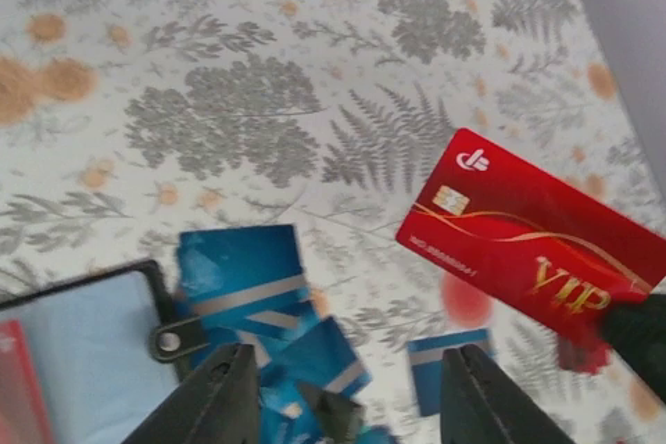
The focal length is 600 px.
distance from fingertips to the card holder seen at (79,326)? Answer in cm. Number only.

28.7

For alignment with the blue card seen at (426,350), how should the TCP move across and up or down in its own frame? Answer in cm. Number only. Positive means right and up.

[5.9, -25.2]

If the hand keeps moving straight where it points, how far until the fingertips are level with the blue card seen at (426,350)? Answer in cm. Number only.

27.9

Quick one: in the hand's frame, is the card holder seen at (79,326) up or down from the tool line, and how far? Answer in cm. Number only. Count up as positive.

-15.5

